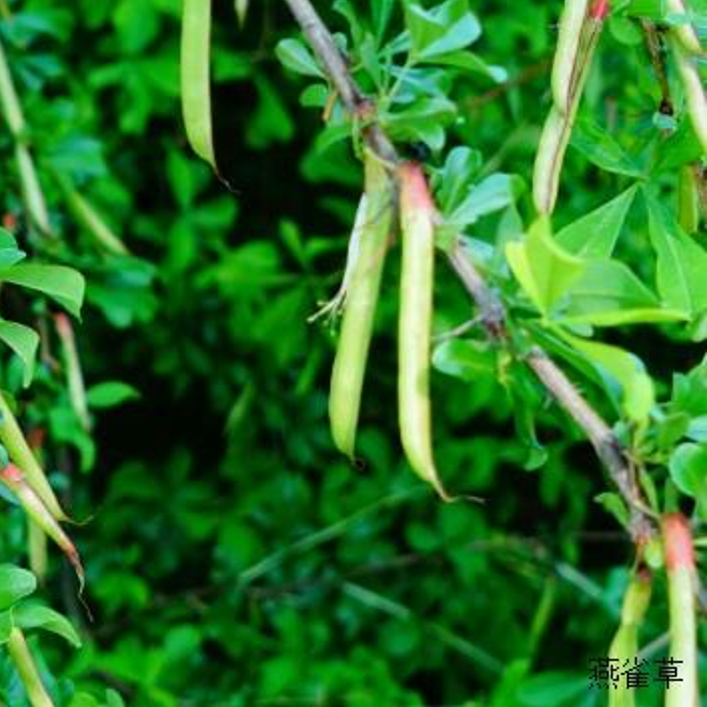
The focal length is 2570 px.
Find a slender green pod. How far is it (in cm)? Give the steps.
Location: (417, 319)
Edge pixels: (413, 163), (441, 495)
Apparent span = sqrt((441 - 413)^2 + (495 - 163)^2) = 333 px
Actual span: about 3.9 cm
Depth = focal length * actual span / apparent span = 2570 * 3.9 / 333 = 30.1 cm
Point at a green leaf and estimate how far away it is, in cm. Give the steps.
Location: (613, 297)
Edge pixels: (569, 289), (687, 315)
Apparent span = sqrt((687 - 569)^2 + (315 - 289)^2) = 121 px
Actual span: about 1.4 cm
Depth = focal length * actual span / apparent span = 2570 * 1.4 / 121 = 29.7 cm
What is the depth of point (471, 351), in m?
0.31
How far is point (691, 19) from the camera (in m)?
0.32
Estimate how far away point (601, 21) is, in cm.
32.3
